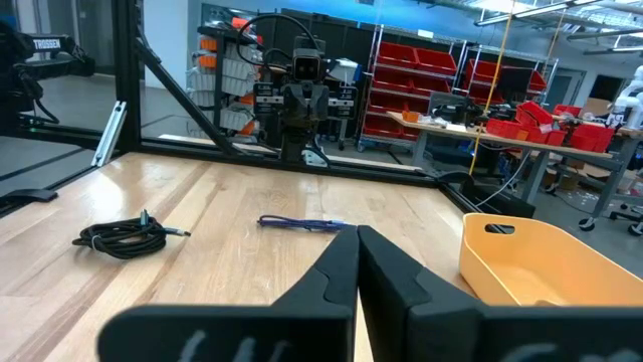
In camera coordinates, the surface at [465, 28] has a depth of fifteen feet.
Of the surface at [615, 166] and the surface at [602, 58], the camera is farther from the surface at [602, 58].
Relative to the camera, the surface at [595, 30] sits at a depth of fifteen feet.
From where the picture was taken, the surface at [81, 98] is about fourteen feet away.
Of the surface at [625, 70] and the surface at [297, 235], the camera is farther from the surface at [625, 70].
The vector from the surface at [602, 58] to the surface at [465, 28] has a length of seven feet.
